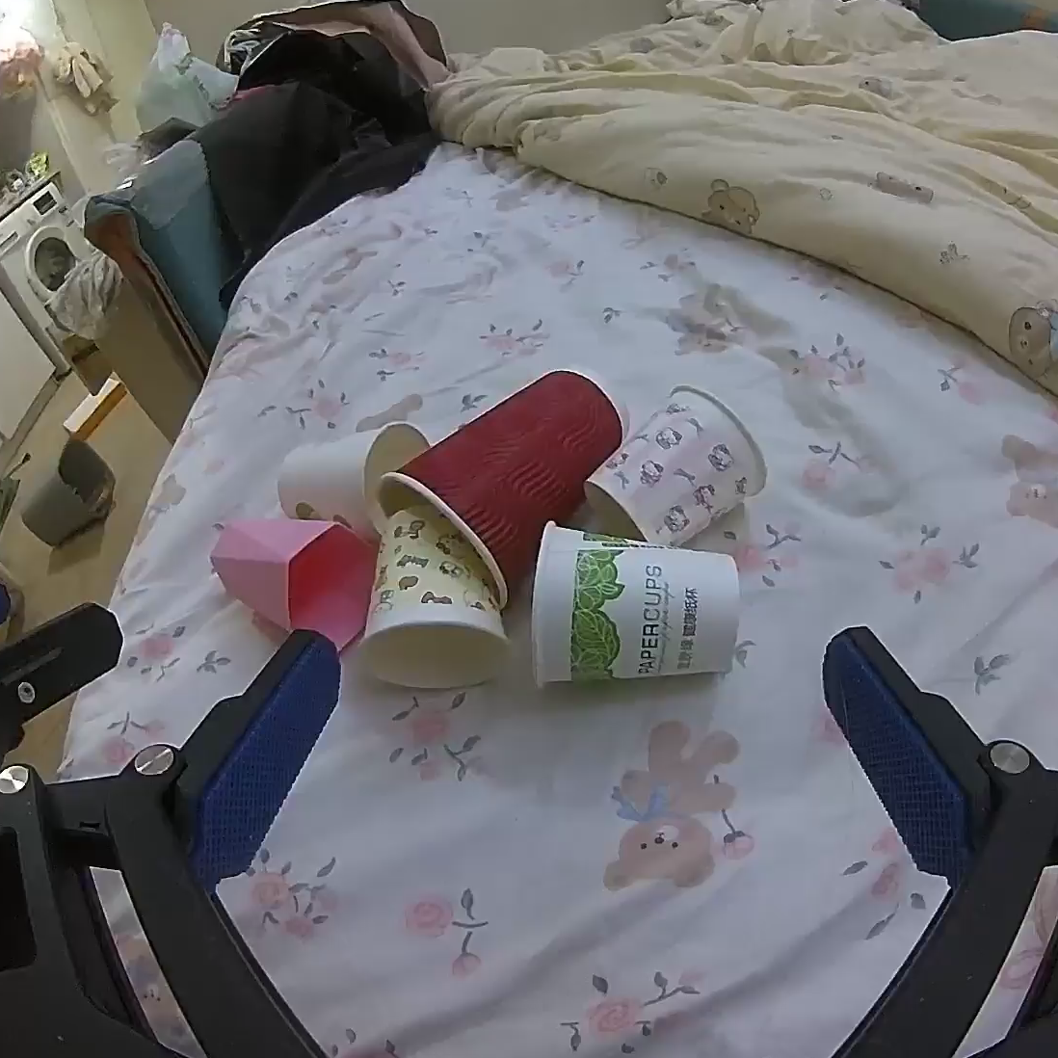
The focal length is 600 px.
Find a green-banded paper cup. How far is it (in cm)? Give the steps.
Pixel: (638, 606)
Edges: (531, 605), (739, 605)
Size in the image = 739 - 531 = 208 px
True size ≈ 8.3 cm
Depth = focal length * true size / size in the image = 600 * 8.3 / 208 = 23.9 cm
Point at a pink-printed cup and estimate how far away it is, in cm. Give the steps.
Pixel: (682, 470)
Edges: (626, 437), (712, 521)
Size in the image = sqrt((712 - 626)^2 + (521 - 437)^2) = 120 px
True size ≈ 5.8 cm
Depth = focal length * true size / size in the image = 600 * 5.8 / 120 = 29.0 cm
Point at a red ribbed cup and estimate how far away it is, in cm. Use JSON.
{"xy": [507, 464], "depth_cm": 28.5}
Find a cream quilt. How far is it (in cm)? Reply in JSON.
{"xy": [990, 162], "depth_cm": 42.0}
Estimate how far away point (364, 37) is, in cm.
93.2
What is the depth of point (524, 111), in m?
0.685
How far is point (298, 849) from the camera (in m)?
0.214
